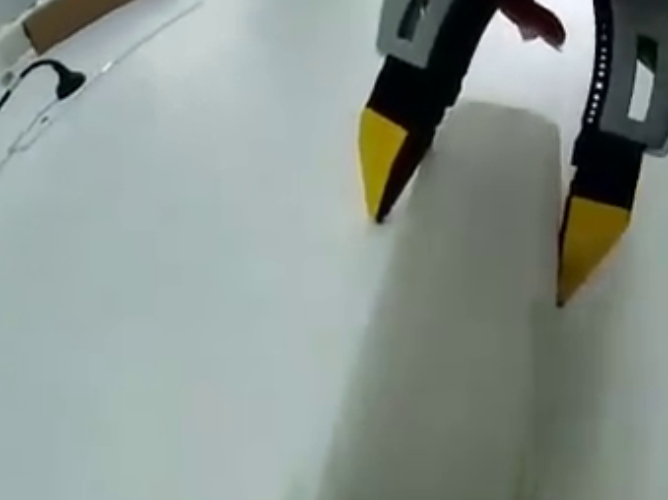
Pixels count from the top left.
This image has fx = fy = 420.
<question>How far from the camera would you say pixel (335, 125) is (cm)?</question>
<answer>22.6</answer>
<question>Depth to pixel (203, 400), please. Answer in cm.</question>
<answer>14.1</answer>
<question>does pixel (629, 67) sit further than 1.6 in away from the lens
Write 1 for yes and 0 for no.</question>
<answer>1</answer>
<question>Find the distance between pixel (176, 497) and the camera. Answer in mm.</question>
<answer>120</answer>
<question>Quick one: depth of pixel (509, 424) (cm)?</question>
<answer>9.4</answer>
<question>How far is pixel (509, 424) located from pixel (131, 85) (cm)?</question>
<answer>38.8</answer>
